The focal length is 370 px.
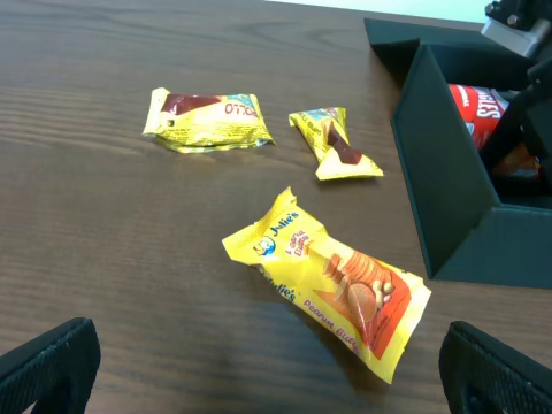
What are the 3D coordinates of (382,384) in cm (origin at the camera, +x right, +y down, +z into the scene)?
(5.9, 9.9, 20.8)

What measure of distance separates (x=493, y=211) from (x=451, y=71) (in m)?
0.178

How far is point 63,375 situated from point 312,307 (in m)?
0.160

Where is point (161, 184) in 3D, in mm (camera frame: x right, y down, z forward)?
(-90, -18, 289)

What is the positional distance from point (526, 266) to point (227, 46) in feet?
1.230

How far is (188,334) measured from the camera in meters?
0.215

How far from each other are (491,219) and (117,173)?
0.852 ft

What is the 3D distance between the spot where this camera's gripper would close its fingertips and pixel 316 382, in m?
0.129

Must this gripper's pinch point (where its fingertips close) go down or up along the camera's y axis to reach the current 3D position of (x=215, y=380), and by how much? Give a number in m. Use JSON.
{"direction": "down", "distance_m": 0.060}

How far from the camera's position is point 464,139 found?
23.4cm

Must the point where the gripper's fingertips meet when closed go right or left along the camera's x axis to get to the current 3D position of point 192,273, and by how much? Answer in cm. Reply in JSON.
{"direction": "left", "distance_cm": 5.1}

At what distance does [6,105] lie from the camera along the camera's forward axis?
0.335 m

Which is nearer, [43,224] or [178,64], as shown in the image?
[43,224]

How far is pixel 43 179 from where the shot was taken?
0.281 meters

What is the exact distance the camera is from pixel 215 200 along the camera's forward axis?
0.284 m

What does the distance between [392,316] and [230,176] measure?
0.163m

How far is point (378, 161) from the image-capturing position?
0.331 m

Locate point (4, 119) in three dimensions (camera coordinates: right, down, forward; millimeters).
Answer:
(-242, -78, 323)

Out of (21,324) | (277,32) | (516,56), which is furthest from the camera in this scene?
(277,32)

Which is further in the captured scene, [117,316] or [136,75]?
[136,75]

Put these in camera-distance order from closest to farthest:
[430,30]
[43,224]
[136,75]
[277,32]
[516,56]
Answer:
[43,224]
[516,56]
[136,75]
[277,32]
[430,30]

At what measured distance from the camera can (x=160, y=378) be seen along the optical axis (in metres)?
0.198

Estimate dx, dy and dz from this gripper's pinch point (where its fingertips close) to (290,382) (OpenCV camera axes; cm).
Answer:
(1.1, 6.2, 10.9)

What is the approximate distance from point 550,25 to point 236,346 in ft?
0.836

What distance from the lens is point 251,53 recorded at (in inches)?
17.10

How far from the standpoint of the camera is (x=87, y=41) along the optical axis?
42.1 centimetres

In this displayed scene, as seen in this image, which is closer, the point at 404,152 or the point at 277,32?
the point at 404,152
